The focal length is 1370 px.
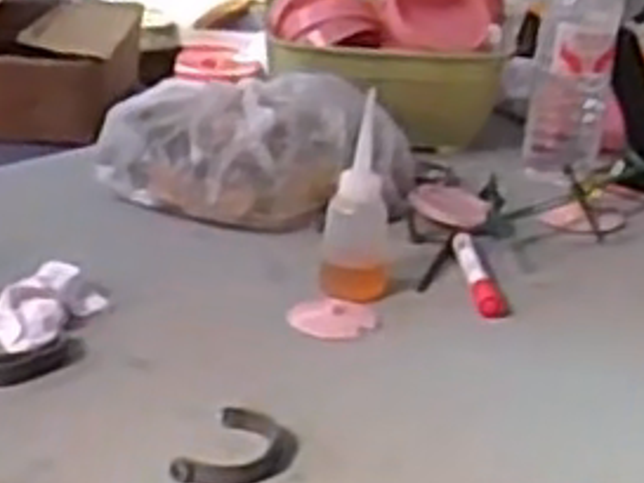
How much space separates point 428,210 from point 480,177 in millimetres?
125

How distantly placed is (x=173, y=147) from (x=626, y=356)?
0.389 metres

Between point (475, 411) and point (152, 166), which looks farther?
point (152, 166)

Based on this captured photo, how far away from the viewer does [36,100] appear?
5.789 ft

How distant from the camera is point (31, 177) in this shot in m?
1.152

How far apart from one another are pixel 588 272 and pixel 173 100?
37.0cm

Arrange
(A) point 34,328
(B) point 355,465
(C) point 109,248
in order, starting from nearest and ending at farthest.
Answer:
(B) point 355,465, (A) point 34,328, (C) point 109,248

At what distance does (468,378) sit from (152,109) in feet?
1.295

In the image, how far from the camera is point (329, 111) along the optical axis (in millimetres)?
1126

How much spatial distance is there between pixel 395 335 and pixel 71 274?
0.227 metres

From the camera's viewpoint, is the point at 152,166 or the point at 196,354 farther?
the point at 152,166

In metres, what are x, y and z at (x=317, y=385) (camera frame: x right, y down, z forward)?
(-0.003, 0.092, 0.869)

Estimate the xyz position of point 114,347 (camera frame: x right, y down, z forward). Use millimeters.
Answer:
(-136, 70, 897)

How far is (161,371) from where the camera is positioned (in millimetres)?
874

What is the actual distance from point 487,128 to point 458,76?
7.8cm

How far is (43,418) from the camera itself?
81.7 cm

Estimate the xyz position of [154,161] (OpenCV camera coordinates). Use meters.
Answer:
(-0.134, -0.064, 1.099)

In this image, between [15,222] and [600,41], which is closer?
[15,222]

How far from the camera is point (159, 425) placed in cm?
80.9

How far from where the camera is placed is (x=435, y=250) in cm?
108.3

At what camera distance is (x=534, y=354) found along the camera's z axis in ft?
3.082

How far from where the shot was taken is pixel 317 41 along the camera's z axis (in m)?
1.243

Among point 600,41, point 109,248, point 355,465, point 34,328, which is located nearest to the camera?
point 355,465
